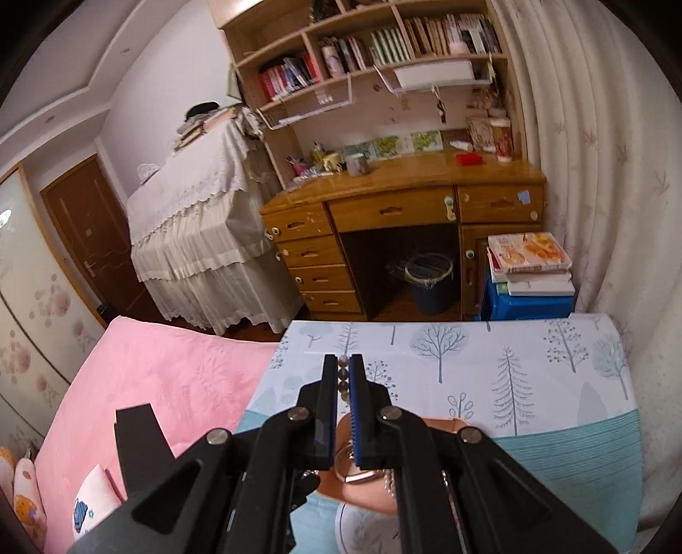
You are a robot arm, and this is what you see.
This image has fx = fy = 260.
### Is point (454, 235) less than 0.74 meters away from where the picture was taken?
No

### Report the point-to-point distance between point (359, 235) and point (212, 276). Reply in plain English.
Estimated: 0.88 meters.

### Would you say point (359, 235) or point (365, 465) is farther from the camera? Reply in plain English.
Point (359, 235) is the more distant one.

### Is point (448, 367) nearer to the point the photo was taken from than point (212, 276)?
Yes

